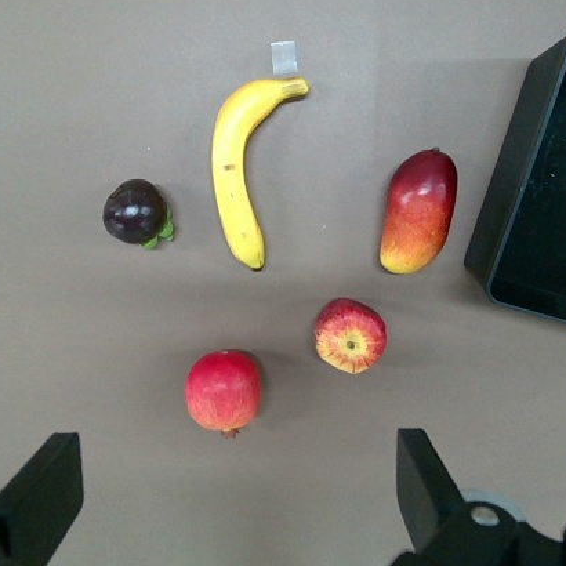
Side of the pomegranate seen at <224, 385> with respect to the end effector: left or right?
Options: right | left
left
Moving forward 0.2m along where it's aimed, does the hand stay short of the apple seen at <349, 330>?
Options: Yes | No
Yes
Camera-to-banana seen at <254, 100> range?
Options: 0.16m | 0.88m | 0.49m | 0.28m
0.49m
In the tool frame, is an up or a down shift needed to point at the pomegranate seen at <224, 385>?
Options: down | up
down
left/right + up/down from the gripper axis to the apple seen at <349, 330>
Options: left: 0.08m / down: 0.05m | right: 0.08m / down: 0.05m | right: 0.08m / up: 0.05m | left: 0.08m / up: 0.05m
right: 0.08m / down: 0.05m
